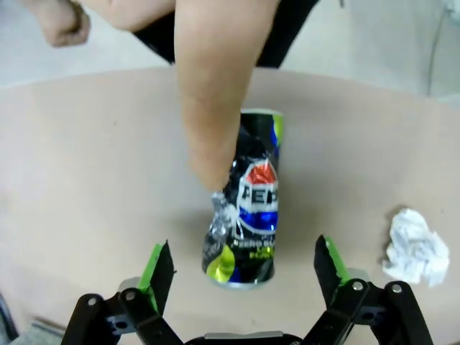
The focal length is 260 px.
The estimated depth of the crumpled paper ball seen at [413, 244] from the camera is 0.16 meters.
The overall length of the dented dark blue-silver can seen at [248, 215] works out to 0.10 meters.
